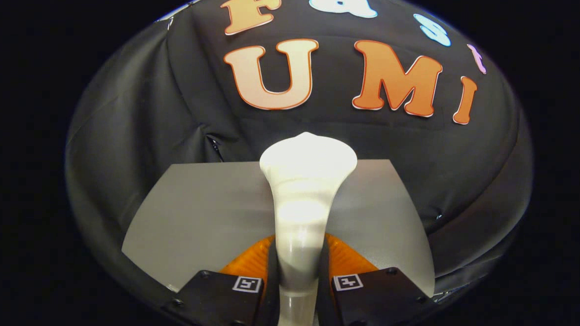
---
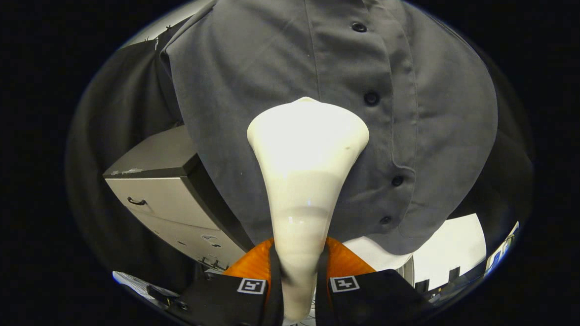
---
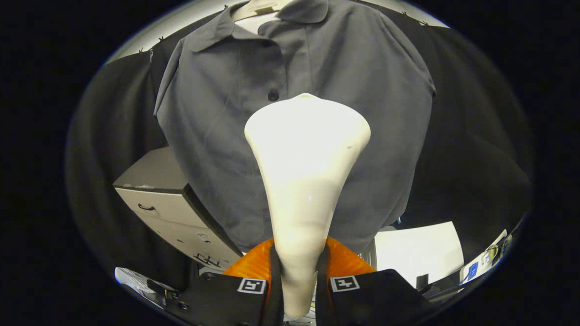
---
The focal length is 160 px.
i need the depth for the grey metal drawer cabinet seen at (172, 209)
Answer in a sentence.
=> Along the camera's viewing axis, the grey metal drawer cabinet seen at (172, 209) is 346mm out.
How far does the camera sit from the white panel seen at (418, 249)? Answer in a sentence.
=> The picture puts the white panel seen at (418, 249) at a depth of 461mm.
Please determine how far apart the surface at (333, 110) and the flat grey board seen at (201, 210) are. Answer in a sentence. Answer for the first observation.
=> distance from the surface at (333, 110) to the flat grey board seen at (201, 210) is roughly 540mm
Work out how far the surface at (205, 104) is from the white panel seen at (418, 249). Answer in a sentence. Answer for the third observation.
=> Going straight from the surface at (205, 104) to the white panel seen at (418, 249) covers 949mm.
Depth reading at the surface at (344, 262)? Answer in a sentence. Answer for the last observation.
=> From where the picture was taken, the surface at (344, 262) is about 81mm away.
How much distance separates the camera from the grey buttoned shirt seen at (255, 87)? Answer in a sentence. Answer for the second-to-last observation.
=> The grey buttoned shirt seen at (255, 87) lies at roughly 129mm from the camera.
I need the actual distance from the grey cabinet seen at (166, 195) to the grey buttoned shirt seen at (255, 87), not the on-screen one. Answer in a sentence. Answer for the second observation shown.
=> In the real scene, the grey cabinet seen at (166, 195) and the grey buttoned shirt seen at (255, 87) are separated by 258mm, point to point.
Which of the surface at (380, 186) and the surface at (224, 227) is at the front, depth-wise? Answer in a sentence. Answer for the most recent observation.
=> Looking at the surface at (380, 186) and the surface at (224, 227), the camera sits closer to the surface at (380, 186).
